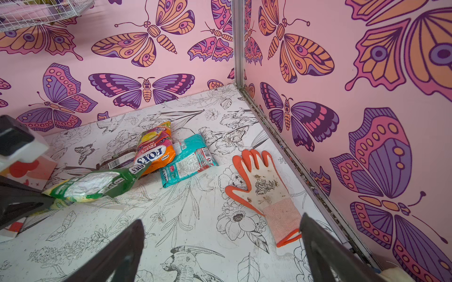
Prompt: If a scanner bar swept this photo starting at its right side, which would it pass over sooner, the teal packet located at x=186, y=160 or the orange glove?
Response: the orange glove

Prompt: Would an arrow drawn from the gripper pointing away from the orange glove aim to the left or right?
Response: left

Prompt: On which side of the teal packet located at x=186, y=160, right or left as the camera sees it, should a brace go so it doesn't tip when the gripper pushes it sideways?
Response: left

